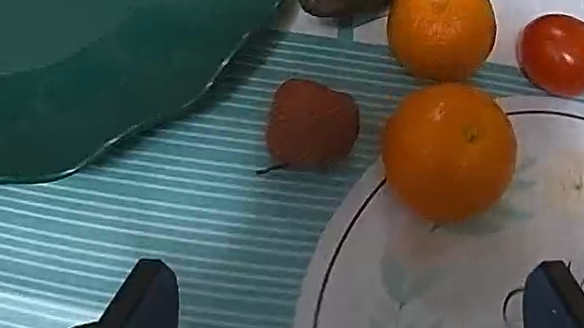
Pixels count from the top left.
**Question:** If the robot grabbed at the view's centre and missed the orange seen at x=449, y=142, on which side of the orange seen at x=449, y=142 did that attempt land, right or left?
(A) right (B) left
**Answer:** B

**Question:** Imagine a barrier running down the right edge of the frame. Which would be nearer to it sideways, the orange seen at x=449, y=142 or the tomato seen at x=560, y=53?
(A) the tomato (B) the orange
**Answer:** A

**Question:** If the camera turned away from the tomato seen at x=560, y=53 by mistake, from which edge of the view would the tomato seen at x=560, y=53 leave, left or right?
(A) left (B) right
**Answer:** B

